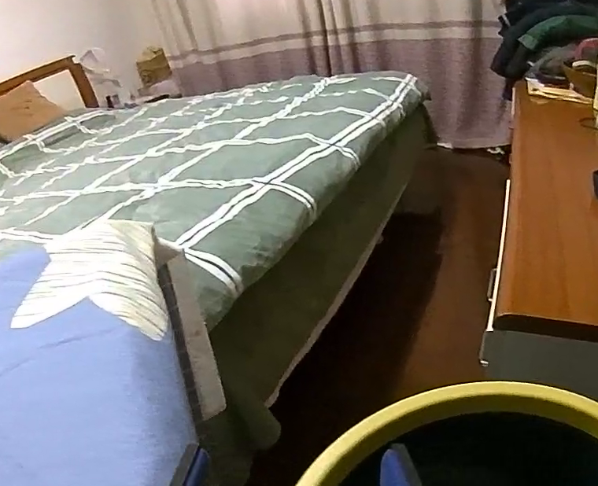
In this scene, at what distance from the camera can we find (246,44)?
3082mm

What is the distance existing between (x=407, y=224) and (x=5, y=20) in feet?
8.714

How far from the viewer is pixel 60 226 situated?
3.602ft

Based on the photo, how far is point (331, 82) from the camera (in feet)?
6.718

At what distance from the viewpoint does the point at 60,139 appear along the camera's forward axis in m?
2.320

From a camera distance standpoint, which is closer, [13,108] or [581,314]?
[581,314]

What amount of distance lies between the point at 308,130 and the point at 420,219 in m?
0.988

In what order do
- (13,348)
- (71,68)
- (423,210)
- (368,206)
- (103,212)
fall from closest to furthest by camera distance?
(13,348), (103,212), (368,206), (423,210), (71,68)

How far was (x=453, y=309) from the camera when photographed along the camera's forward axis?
61.65 inches

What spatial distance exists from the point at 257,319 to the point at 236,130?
2.813ft

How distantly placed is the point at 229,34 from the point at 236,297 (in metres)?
2.806

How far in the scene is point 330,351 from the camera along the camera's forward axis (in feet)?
4.848

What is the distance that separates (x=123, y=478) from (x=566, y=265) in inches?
24.10

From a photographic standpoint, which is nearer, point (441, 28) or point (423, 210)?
point (423, 210)

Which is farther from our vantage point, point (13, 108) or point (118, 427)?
point (13, 108)

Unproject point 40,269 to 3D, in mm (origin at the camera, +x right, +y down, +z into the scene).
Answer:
(-230, 15, 388)

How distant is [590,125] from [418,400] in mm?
1271

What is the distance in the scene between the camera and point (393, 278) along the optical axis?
5.852 feet

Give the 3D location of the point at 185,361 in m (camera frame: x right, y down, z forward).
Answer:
(-0.132, 0.134, 0.536)

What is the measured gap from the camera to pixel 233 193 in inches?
39.79

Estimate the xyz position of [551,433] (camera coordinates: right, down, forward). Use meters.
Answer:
(0.159, 0.111, 0.254)

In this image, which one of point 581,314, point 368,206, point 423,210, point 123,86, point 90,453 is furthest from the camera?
point 123,86

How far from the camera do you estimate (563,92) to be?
150.0cm
